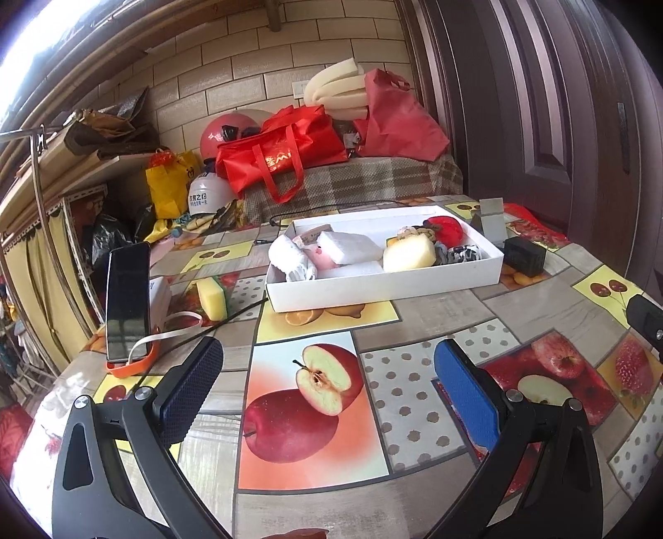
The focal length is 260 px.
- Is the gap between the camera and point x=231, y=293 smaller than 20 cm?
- nope
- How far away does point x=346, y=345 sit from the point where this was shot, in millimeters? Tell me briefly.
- Point x=346, y=345 sits 238 mm from the camera.
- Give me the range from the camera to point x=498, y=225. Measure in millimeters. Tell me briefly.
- Seen from the camera, point x=498, y=225 lies at a depth of 387 mm.
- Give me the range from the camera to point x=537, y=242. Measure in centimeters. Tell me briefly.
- The z-distance from the camera to point x=537, y=242 is 35.1 cm.
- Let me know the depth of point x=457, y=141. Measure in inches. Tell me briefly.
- Point x=457, y=141 is at a depth of 29.3 in.
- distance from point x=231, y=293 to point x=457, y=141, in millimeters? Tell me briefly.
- The real-world distance between point x=231, y=293 and point x=457, y=141 is approximately 872 mm.
